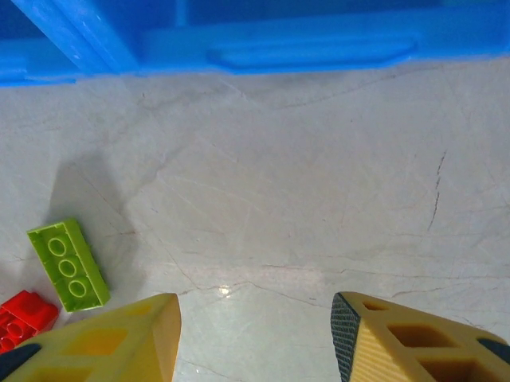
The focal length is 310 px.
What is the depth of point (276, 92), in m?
0.170
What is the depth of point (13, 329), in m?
0.220
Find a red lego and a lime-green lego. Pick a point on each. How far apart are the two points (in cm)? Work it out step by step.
Red lego: at (27, 316), depth ≈ 21.6 cm
Lime-green lego: at (60, 247), depth ≈ 21.0 cm
Gap across the image ≈ 5.6 cm
Depth gap = 21.6 - 21.0 = 0.6 cm
Distance = √(gap across the image² + depth gap²) = √(5.6² + 0.6²) = 5.6 cm
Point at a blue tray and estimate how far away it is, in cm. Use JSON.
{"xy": [53, 40], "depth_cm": 10.9}
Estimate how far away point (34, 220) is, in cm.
21.8
